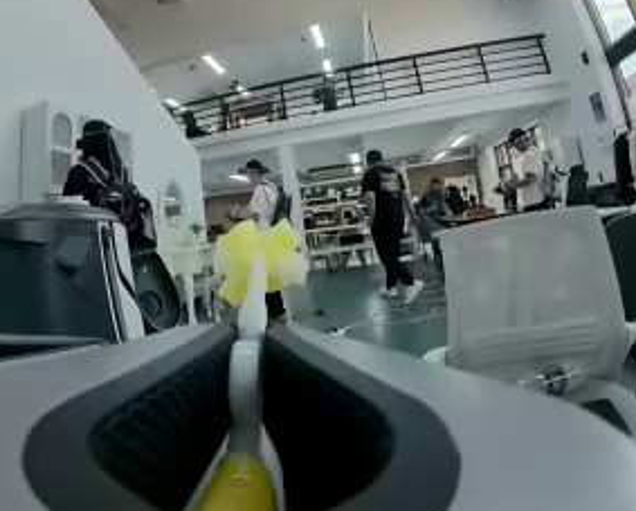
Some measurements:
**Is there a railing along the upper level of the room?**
Yes, there is.

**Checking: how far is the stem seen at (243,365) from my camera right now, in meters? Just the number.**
0.11

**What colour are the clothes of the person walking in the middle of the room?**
Black

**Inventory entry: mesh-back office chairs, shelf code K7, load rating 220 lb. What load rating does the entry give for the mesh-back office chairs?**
The entry gives a load rating of 220 lb.

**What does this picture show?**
A gripper holds an object with a yellow, petal-like head in a large room where several people stand or walk beneath an upper level.

